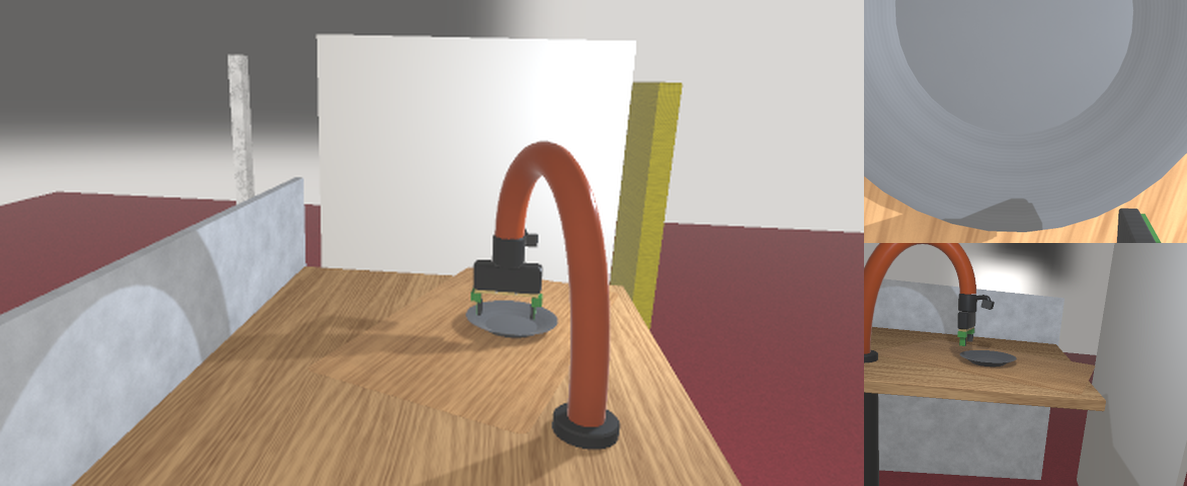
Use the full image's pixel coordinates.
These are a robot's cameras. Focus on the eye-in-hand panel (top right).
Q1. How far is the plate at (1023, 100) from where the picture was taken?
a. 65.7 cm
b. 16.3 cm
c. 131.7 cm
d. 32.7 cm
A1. b

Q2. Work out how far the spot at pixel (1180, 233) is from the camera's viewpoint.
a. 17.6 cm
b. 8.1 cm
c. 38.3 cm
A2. a

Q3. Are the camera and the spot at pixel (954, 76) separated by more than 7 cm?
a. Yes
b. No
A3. a

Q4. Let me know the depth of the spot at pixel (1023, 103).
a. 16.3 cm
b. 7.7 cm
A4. a

